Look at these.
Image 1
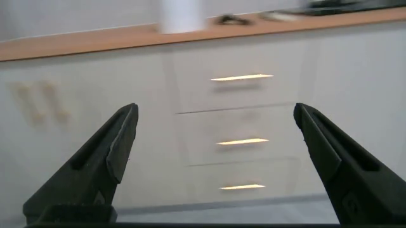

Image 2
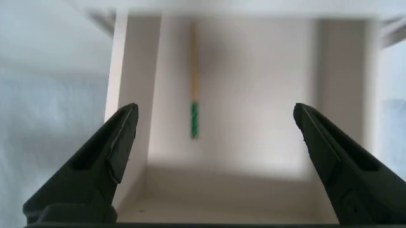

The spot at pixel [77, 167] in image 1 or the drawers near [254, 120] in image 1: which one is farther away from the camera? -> The drawers near [254, 120] in image 1.
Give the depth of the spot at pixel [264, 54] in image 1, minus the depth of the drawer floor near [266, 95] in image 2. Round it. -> 16 cm.
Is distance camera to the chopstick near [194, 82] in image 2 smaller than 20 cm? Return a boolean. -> False
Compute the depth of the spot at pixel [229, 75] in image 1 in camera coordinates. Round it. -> Approx. 60 cm.
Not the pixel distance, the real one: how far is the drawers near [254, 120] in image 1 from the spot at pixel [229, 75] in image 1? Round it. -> Approx. 17 cm.
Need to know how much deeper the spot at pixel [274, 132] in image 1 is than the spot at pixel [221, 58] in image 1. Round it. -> Approx. 12 cm.
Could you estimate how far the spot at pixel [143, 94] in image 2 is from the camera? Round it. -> Approx. 38 cm.
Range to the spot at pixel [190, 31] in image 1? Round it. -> Approx. 54 cm.
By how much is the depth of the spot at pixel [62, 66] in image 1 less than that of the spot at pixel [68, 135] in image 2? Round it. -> 26 cm.
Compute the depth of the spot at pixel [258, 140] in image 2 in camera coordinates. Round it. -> Approx. 40 cm.
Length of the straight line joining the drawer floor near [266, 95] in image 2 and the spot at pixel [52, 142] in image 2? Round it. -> Approx. 87 cm.
